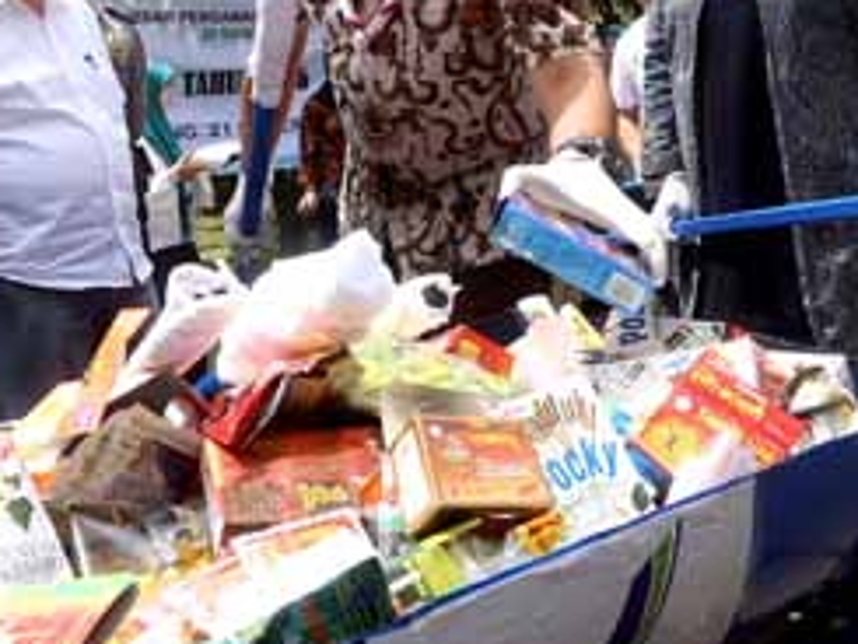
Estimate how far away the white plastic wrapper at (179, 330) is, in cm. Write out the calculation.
Edges: (197, 264), (119, 396)
Real size ≈ 15.3 cm
Size in the image = √((197 − 119)² + (396 − 264)²) = 153 px
Focal length ≈ 1320 px
Depth = focal length × real size / size in the image = 1320 × 15.3 / 153 = 132.0 cm
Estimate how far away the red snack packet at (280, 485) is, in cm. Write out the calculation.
Edges: (203, 493), (381, 471)
Real size ≈ 15.7 cm
Size in the image = √((381 − 203)² + (493 − 471)²) = 179 px
Depth = focal length × real size / size in the image = 1320 × 15.7 / 179 = 115.8 cm
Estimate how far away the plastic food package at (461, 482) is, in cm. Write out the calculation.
Edges: (389, 473), (544, 474)
Real size ≈ 13.2 cm
Size in the image = √((544 − 389)² + (474 − 473)²) = 155 px
Depth = focal length × real size / size in the image = 1320 × 13.2 / 155 = 112.4 cm
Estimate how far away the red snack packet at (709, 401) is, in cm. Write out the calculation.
Edges: (686, 362), (787, 457)
Real size ≈ 13.6 cm
Size in the image = √((787 − 686)² + (457 − 362)²) = 139 px
Depth = focal length × real size / size in the image = 1320 × 13.6 / 139 = 129.2 cm
